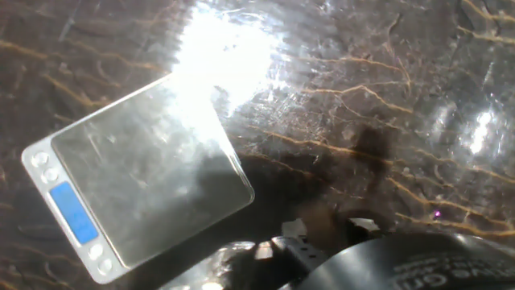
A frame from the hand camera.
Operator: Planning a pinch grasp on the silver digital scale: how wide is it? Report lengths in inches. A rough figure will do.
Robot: 5 inches
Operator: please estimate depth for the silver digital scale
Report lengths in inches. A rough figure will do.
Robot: 10 inches
